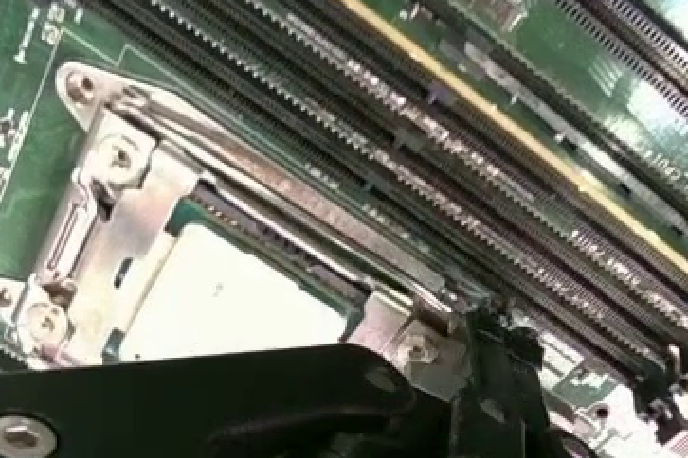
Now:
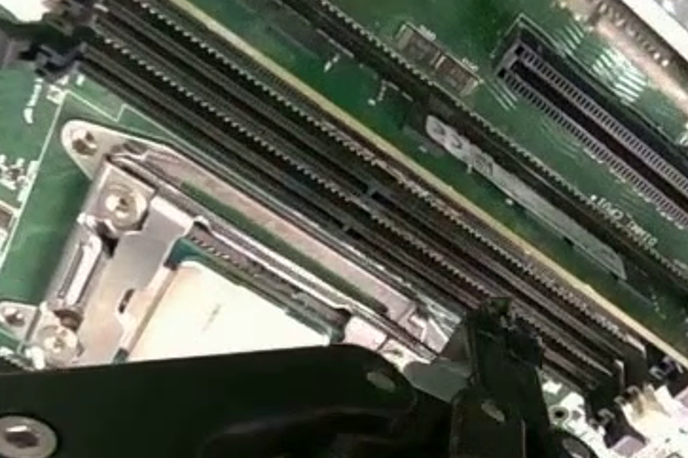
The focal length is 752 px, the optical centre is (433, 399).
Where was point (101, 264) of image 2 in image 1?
[96, 229]
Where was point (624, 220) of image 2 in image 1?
[682, 181]
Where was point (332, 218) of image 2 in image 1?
[353, 175]
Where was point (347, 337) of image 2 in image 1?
[365, 319]
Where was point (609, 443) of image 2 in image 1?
[662, 440]
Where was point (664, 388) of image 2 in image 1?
out of view
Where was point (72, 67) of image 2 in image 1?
out of view
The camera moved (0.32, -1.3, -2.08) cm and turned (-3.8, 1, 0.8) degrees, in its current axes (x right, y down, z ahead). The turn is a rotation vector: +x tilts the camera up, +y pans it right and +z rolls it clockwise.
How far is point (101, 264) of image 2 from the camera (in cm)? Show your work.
In image 1: (96, 229)
Lens distortion: small
Corrected for the turn = (96, 229) rotated by (3.8, -1, -0.8) degrees = (71, 179)
Parallax in y = 179 - 264 = -85 px
Pixels from centre = 179 - 399 = -220 px
Depth = (focal length * move down - pixels from centre * move ahead) / parallax = (752 * (-1.3) - (-220) * (-2.08)) / (-85) = (-977.6 - 457.6) / (-85) = -1435.2 / (-85) = 16.9 cm
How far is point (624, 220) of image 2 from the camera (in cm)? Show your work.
In image 1: (682, 181)
Lens distortion: small
Corrected for the turn = (682, 181) rotated by (3.8, -1, -0.8) degrees = (669, 124)
Parallax in y = 124 - 220 = -96 px
Pixels from centre = 124 - 399 = -275 px
Depth = (focal length * move down - pixels from centre * move ahead) / parallax = (752 * (-1.3) - (-275) * (-2.08)) / (-96) = (-977.6 - 572) / (-96) = -1549.6 / (-96) = 16.1 cm
